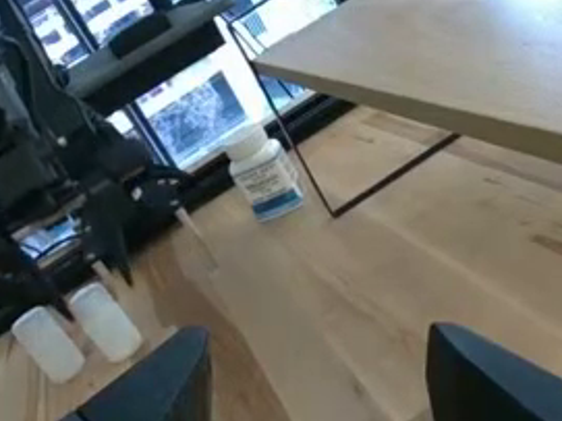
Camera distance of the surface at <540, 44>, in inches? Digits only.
9.5

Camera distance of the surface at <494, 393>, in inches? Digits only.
3.2

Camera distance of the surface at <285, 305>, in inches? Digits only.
18.3

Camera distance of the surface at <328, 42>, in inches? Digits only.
15.4

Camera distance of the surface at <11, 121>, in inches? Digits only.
19.5

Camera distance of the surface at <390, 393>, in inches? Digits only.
13.5

